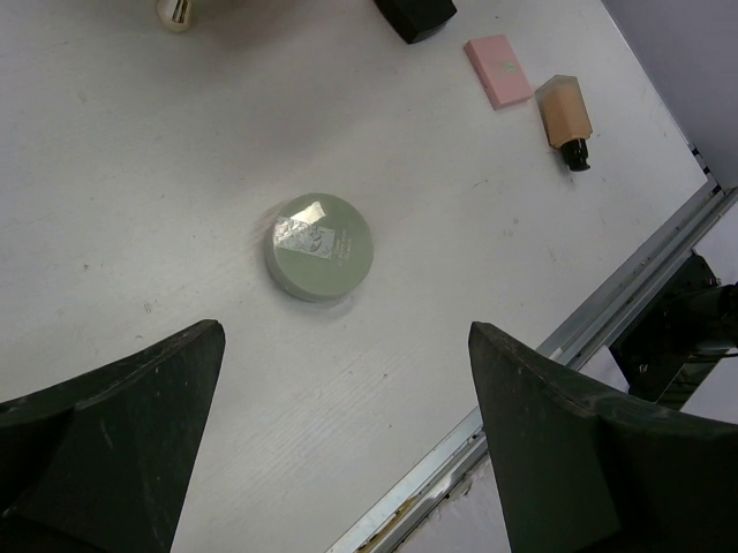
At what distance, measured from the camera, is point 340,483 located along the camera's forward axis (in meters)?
0.32

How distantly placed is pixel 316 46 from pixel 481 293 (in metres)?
0.26

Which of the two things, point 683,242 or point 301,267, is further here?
point 683,242

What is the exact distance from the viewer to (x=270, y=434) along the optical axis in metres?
0.31

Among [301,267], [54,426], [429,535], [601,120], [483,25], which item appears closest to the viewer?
[54,426]

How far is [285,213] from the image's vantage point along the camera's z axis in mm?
316

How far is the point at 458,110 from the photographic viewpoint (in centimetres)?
43.7

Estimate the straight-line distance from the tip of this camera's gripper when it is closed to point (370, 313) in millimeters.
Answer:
207

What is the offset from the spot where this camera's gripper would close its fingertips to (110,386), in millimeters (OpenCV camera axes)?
(-44, 4, -60)

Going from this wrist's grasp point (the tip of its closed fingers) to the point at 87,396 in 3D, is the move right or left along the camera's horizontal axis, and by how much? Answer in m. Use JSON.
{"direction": "left", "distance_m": 0.045}

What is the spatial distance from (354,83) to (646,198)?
372 mm

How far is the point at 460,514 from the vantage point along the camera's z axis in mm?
344

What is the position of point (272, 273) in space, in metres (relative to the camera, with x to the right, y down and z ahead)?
(-0.062, -0.005, 0.323)

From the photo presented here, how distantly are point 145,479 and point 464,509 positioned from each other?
1.008 ft

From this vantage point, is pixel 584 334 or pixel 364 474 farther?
pixel 584 334

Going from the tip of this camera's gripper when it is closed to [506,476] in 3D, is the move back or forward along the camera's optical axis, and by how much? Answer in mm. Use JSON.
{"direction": "back", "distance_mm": 37}

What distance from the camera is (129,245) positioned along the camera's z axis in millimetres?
297

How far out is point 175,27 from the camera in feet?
1.09

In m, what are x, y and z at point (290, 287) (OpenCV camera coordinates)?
(-0.049, 0.005, 0.316)

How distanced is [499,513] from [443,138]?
1.071 ft

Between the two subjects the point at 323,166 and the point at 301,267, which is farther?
the point at 323,166

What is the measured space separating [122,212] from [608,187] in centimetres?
48.4

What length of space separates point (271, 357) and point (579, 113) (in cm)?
38.9

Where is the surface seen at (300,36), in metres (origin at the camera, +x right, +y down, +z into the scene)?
(-0.051, -0.209, 0.384)

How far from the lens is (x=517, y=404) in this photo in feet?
0.34

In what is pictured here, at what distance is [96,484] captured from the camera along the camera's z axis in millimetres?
81

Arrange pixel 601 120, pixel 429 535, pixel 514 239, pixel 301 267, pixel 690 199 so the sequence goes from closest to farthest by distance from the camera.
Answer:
pixel 301 267, pixel 429 535, pixel 514 239, pixel 601 120, pixel 690 199
